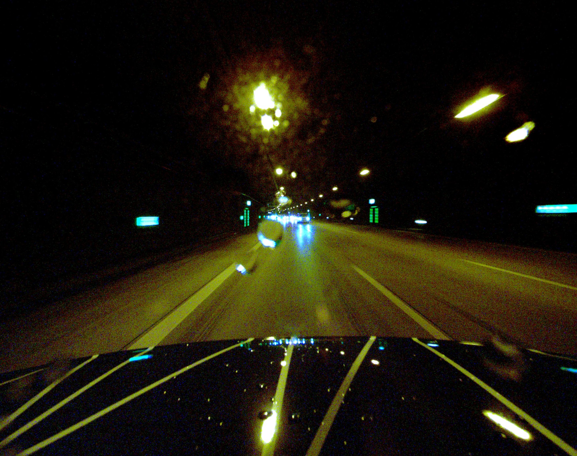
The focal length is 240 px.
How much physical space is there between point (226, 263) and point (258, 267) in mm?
1518

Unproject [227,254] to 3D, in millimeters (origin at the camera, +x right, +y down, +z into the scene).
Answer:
(-2770, 1178, 10902)

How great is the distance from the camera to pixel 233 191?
2283 cm

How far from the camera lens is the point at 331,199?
1997 inches

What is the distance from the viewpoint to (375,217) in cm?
2929

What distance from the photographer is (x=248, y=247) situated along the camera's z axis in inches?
509

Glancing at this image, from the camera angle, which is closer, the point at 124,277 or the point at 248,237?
the point at 124,277

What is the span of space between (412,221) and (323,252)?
13.5 metres

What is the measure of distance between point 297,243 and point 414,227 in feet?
39.4

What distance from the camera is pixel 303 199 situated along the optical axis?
53.1 meters

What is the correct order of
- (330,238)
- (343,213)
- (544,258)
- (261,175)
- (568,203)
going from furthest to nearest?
1. (343,213)
2. (261,175)
3. (330,238)
4. (568,203)
5. (544,258)

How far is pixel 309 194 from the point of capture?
39798 mm

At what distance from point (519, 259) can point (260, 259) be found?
28.6ft

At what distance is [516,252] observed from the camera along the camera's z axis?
872 cm

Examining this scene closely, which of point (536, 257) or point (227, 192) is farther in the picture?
point (227, 192)

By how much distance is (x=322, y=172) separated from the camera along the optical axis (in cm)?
1856

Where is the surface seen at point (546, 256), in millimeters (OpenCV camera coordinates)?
(8689, 960, 7828)

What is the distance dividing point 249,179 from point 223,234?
628 cm

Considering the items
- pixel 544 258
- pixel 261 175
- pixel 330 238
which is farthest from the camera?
pixel 261 175

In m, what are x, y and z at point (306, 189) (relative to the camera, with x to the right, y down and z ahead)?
(2.33, -5.14, 31.18)

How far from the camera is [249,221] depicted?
110ft

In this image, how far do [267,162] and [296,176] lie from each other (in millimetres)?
6116
